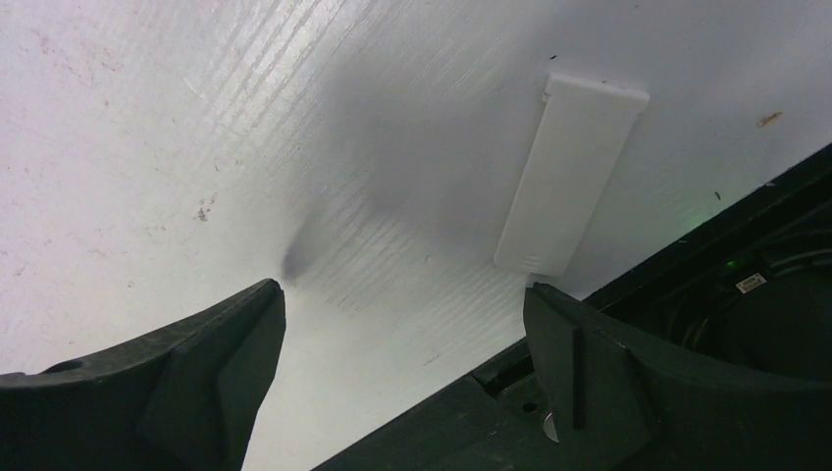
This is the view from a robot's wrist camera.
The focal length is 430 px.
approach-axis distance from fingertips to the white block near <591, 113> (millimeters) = 17
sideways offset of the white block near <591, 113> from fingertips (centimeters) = 5.2 right
